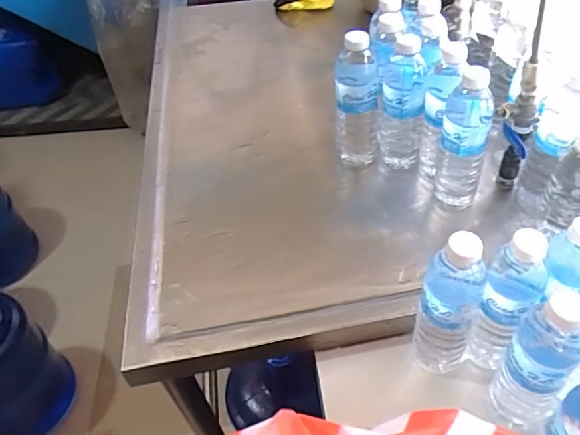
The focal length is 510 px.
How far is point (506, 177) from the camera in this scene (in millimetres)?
703

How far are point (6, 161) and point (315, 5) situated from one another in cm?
152.5

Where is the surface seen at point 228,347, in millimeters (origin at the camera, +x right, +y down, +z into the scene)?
(-67, 146, 591)

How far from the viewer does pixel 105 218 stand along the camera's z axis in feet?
6.385

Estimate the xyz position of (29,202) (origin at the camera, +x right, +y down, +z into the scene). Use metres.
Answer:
(-0.922, -0.058, 1.962)

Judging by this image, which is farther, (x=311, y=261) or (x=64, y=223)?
(x=64, y=223)

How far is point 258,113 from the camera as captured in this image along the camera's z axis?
0.897 meters

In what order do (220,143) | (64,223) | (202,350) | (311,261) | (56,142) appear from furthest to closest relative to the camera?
(56,142) > (64,223) > (220,143) > (311,261) > (202,350)

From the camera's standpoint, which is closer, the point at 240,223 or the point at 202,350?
the point at 202,350

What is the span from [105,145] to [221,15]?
1.198 metres

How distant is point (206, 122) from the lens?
2.936ft

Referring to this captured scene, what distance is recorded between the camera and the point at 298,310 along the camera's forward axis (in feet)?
2.037

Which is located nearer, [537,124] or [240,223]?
[537,124]

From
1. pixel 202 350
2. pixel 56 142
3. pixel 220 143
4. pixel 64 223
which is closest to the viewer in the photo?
pixel 202 350

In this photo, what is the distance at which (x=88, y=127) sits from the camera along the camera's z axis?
88.94 inches

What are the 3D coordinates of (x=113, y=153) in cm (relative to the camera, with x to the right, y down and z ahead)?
(-68.8, -25.4, 210.8)

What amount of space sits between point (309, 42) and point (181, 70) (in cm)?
28.3

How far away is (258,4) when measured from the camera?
1.146 metres

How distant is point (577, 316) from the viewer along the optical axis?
390 millimetres

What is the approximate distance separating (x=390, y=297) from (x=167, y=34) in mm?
744

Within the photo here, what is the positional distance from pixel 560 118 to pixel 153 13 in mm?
1419

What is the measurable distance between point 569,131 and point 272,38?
2.211ft

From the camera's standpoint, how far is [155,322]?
62.7 centimetres
